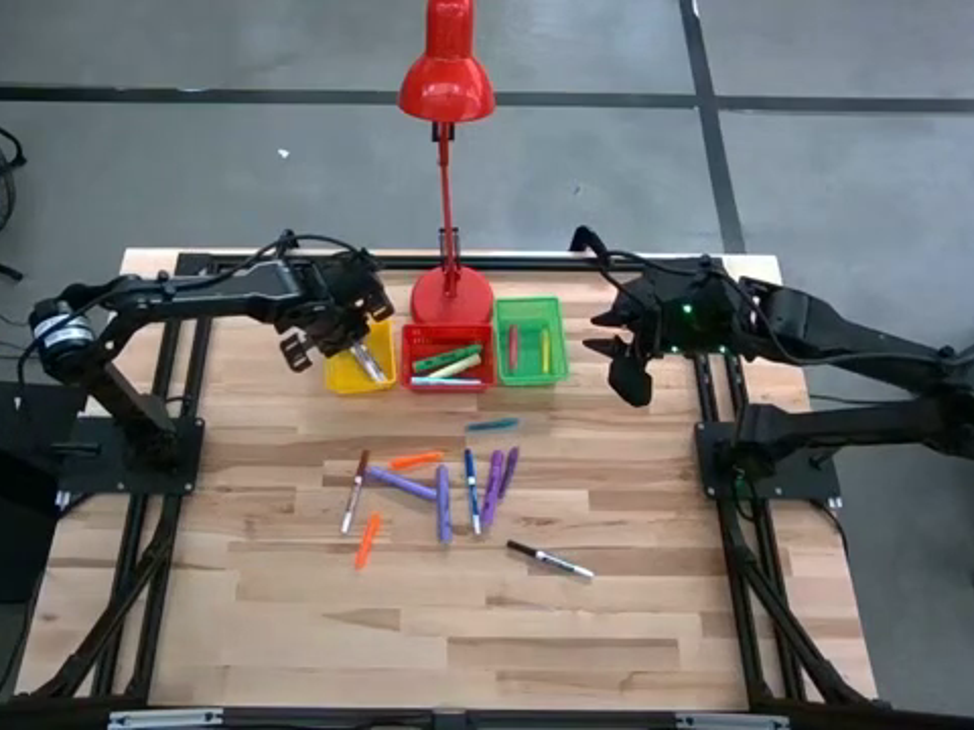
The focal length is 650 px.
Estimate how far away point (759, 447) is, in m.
0.891
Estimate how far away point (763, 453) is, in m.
0.902
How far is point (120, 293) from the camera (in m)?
0.685
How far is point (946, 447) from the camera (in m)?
0.725
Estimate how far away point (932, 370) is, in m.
0.660
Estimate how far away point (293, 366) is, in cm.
97.6
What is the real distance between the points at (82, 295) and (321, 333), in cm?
31.1
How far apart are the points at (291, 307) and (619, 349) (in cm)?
41.3
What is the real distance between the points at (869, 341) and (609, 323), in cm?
29.6
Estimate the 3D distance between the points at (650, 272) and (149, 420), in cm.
69.6
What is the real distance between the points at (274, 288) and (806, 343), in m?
0.593
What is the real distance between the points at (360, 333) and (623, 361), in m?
0.406
